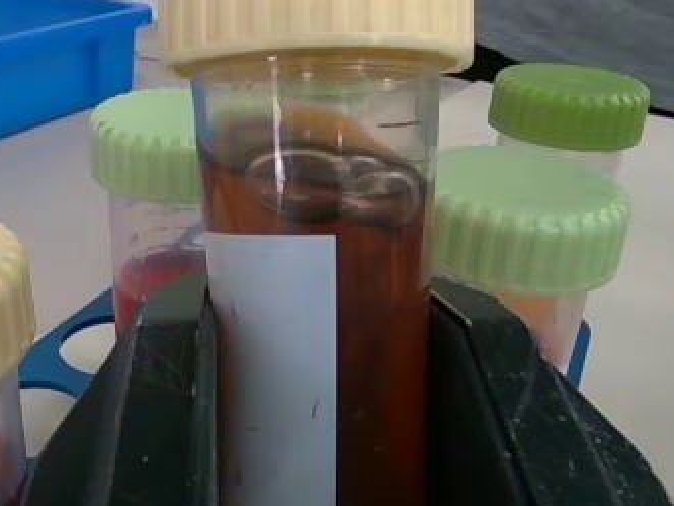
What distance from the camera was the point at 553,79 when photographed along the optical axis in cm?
18.8

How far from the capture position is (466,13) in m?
0.08

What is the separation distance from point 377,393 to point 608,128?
0.383 feet

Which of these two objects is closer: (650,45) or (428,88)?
(428,88)

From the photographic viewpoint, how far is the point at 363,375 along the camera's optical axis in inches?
3.06

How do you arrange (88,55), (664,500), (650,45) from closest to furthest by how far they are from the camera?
(664,500) → (88,55) → (650,45)

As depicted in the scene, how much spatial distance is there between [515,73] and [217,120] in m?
0.13

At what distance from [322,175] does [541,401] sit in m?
0.03

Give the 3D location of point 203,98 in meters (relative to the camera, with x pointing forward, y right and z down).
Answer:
(0.080, -0.014, -0.016)

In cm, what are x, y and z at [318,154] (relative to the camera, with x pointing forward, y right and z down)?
(7.5, -0.2, -0.9)

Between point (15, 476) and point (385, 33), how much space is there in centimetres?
7.2

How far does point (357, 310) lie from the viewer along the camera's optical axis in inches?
3.02

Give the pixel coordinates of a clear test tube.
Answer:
(318,320)

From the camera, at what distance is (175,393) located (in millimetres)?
67

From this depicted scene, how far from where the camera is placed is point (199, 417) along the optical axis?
0.07m

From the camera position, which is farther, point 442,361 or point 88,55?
point 88,55

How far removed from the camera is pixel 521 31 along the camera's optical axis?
0.76 metres

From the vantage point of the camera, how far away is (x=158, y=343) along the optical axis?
74 mm
